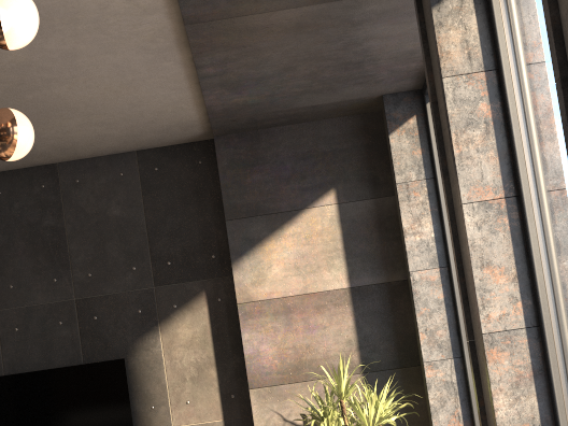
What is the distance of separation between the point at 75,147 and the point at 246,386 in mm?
2072

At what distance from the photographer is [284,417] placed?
643 centimetres

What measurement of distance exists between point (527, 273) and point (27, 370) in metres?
3.86

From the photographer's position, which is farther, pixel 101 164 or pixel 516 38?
pixel 101 164

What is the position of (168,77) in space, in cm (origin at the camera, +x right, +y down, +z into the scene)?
(-69, -79, 583)

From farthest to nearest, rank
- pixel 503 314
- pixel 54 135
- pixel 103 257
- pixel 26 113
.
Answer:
pixel 103 257
pixel 54 135
pixel 26 113
pixel 503 314

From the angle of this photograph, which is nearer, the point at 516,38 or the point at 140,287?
the point at 516,38

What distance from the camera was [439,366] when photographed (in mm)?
6171

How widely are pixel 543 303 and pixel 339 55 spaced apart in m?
2.16

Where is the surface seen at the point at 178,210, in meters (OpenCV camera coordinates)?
(-0.77, -0.02, 6.96)

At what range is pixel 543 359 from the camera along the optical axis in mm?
4287

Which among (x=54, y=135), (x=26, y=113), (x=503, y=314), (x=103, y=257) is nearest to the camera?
(x=503, y=314)

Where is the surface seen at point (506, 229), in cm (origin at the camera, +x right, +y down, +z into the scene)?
(101, 8, 442)

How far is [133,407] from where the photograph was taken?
6642mm

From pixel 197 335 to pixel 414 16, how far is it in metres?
2.67

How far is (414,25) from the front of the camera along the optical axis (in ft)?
18.2

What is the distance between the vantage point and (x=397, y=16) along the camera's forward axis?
5.38 meters

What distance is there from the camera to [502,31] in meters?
4.56

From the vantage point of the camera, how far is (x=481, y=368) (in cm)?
455

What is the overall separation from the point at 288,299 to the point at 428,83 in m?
2.19

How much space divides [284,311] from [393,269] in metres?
0.81

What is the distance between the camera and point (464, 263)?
4.69m

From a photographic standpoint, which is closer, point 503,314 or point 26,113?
point 503,314
